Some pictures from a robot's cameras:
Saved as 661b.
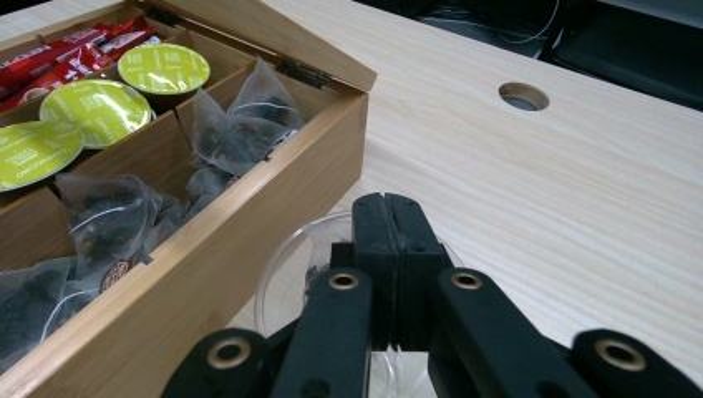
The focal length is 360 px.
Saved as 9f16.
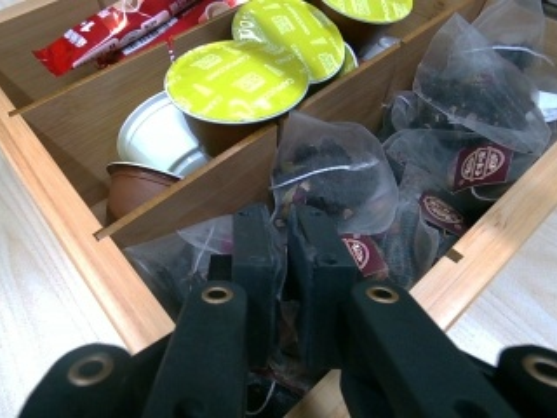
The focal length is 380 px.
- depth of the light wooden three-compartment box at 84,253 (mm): 101
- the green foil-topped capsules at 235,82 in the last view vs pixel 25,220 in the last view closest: green foil-topped capsules at 235,82 in the last view
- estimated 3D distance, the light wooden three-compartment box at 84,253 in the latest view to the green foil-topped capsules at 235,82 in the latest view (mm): 76
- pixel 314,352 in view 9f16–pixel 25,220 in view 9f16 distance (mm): 186
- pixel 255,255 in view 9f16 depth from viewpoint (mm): 76
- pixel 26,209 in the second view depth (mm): 196
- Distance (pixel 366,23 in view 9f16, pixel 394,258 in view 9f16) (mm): 116
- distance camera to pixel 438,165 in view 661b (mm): 291
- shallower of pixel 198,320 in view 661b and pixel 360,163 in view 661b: pixel 198,320 in view 661b
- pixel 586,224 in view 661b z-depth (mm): 258
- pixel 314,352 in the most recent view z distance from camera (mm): 78
